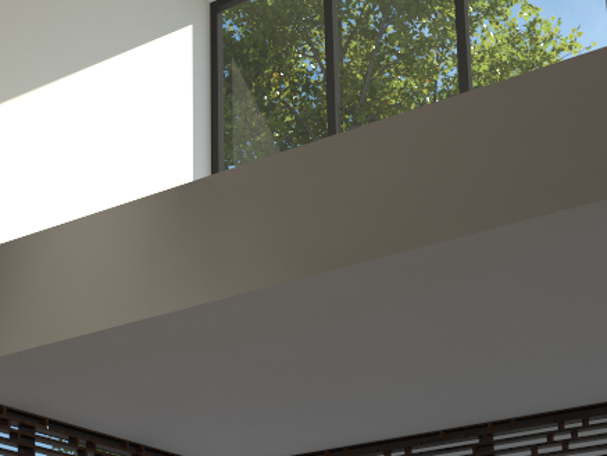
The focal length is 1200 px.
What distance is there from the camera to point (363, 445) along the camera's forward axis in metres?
6.49

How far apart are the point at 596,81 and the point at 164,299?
1.74 meters

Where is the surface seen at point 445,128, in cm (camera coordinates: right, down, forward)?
(47, -32, 411)

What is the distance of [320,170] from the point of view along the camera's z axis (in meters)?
4.34

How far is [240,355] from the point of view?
5004 millimetres

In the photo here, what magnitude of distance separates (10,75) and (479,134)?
3.23 metres

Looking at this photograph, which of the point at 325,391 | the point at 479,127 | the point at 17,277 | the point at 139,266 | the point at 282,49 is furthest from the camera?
the point at 282,49

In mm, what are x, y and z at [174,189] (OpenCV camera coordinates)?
(-492, -135, 4702)

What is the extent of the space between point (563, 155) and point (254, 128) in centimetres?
412

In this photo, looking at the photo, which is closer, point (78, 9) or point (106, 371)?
point (106, 371)

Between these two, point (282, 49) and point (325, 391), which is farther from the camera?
point (282, 49)

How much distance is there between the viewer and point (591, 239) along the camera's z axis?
397cm

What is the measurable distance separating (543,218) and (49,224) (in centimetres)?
332

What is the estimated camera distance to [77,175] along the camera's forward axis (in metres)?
6.70

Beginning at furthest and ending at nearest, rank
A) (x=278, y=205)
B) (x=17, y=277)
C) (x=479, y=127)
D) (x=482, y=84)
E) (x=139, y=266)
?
(x=482, y=84)
(x=17, y=277)
(x=139, y=266)
(x=278, y=205)
(x=479, y=127)

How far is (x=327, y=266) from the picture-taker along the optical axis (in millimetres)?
4185

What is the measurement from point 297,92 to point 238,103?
456 millimetres

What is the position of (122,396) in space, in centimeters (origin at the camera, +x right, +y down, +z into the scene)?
(-84, 78, 554)

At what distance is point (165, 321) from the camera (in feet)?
15.1

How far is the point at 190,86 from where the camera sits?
25.8 ft

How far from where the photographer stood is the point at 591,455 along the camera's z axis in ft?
19.1

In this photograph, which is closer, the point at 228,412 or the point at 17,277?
the point at 17,277

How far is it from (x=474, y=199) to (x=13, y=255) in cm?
211
